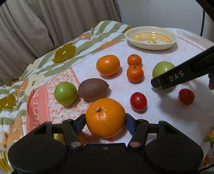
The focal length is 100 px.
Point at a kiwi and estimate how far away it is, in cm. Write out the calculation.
Location: (92, 89)
Endpoints: (79, 95), (107, 82)
Span in the image = sqrt((107 - 79)**2 + (95 - 82)**2) = 31 px
Physical span ~ 6.3 cm
Distance from the camera = focal length * physical span / span in the image = 100 * 6.3 / 31 = 20.3 cm
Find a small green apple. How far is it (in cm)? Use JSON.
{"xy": [65, 93], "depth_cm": 19.7}
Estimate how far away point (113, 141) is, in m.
0.151
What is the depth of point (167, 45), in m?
0.228
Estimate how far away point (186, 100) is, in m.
0.138
